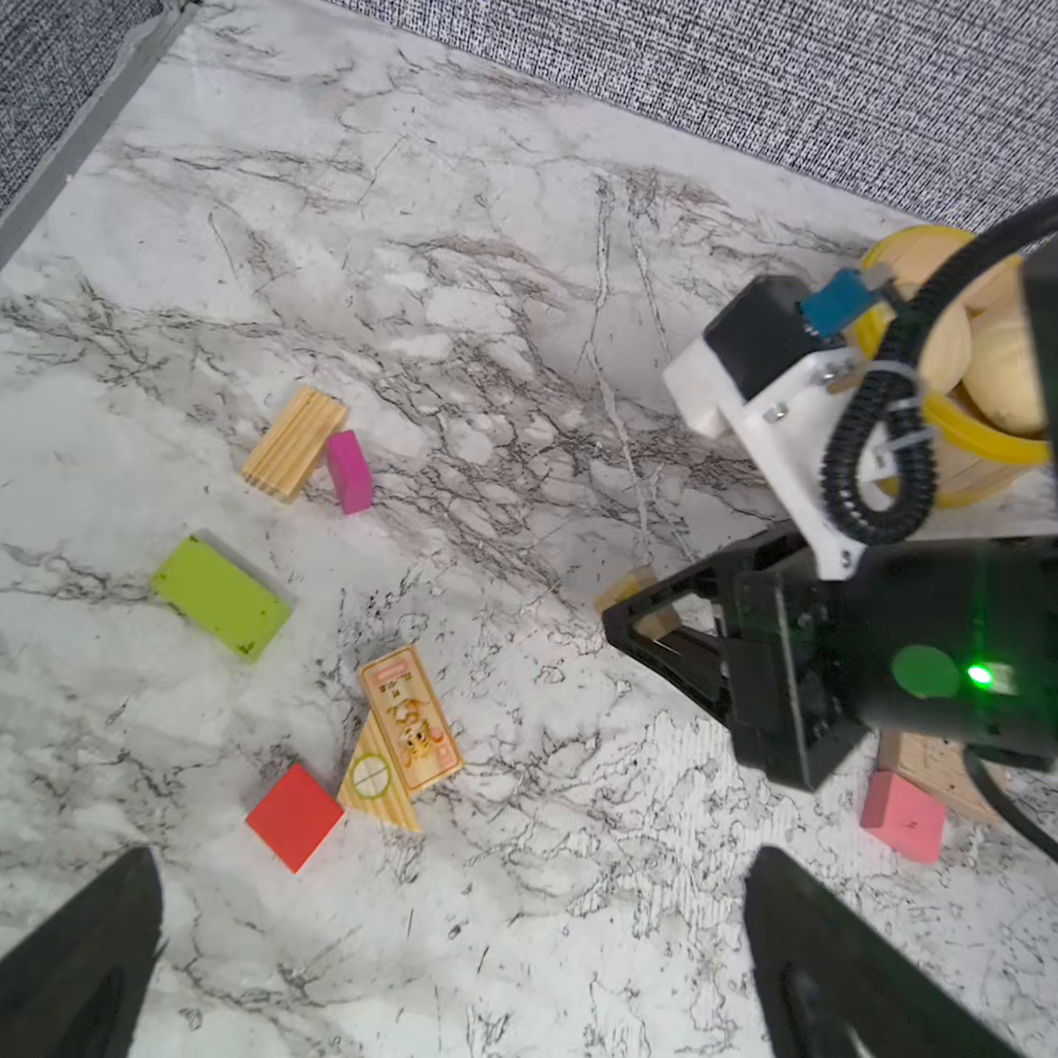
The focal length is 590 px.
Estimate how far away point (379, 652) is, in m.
0.300
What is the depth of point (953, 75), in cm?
45.4
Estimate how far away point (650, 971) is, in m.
0.268
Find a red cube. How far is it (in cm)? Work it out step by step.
Position in the image: (298, 813)
Edges: (269, 793), (323, 841)
Span in pixels = sqrt((323 - 269)^2 + (841 - 793)^2) = 72 px
True span ≈ 3.0 cm
Depth = focal length * true span / span in pixels = 590 * 3.0 / 72 = 24.6 cm
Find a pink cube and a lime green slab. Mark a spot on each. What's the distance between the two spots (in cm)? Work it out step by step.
Pink cube: pixel (904, 817), depth ≈ 29.6 cm
Lime green slab: pixel (204, 585), depth ≈ 28.3 cm
Gap in the image plane ≈ 36.2 cm
Depth gap = 29.6 - 28.3 = 1.3 cm
Distance = sqrt(gap in the image plane^2 + depth gap^2) = sqrt(36.2^2 + 1.3^2) = 36.2 cm
